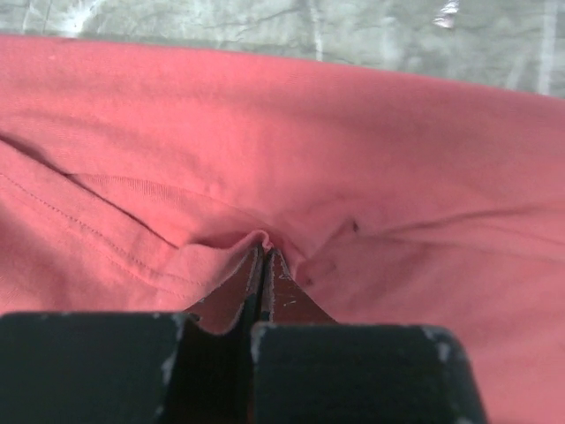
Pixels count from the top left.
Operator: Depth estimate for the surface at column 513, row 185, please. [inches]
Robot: about 5.9 in
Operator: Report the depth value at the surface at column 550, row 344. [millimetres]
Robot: about 173 mm
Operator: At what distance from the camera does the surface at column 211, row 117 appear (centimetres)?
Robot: about 14.6 cm
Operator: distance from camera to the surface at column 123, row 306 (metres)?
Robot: about 0.160 m
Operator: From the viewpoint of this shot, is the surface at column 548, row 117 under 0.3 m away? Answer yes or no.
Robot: yes
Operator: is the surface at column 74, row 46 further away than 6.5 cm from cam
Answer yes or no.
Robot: yes
